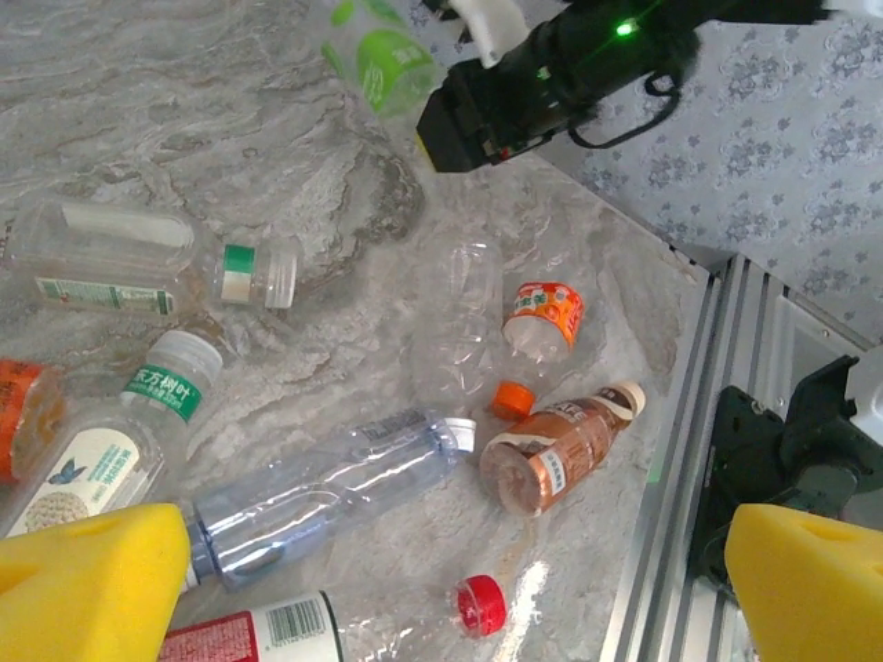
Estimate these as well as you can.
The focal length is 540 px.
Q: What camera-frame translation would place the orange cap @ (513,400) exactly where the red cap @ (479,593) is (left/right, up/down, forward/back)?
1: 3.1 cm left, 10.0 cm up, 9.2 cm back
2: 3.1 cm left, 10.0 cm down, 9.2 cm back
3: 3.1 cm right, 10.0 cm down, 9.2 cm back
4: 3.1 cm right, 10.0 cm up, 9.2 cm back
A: 2
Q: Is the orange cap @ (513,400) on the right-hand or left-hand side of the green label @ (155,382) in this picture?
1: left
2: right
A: 2
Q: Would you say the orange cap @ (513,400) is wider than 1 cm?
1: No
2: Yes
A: 2
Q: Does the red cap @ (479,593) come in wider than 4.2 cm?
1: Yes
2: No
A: 2
